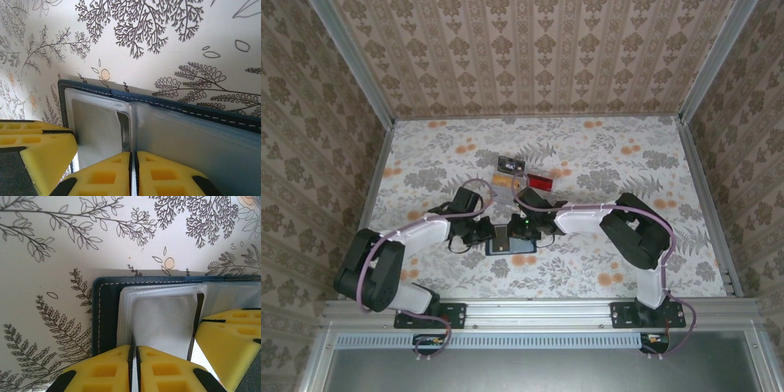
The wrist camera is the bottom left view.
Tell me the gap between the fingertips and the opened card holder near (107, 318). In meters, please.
0.028 m from the fingertips.
